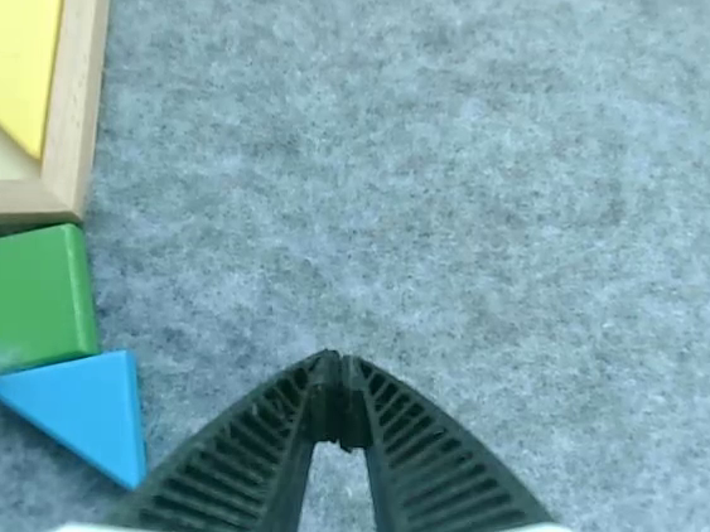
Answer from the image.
I'd like to know which is nearer the camera: the point at (558,358) or the point at (370,378). Answer in a sentence. Of the point at (558,358) and the point at (370,378), the one in front from the camera's view is the point at (370,378).
What's the depth to the point at (100,426)? Roughly is fine. Answer in a sentence. The distance from the camera to the point at (100,426) is 5 inches.
So how far away from us is the point at (672,143) in this picture? Roughly is fine. Answer in a sentence. The point at (672,143) has a depth from the camera of 6 inches.
Say how far the point at (558,358) is from the point at (363,275). Roughly is fine. Answer in a sentence. The actual distance between the point at (558,358) and the point at (363,275) is close to 2 inches.
please estimate depth for the point at (35,359)
Roughly is fine. Answer in a sentence. Seen from the camera, the point at (35,359) lies at a depth of 5 inches.
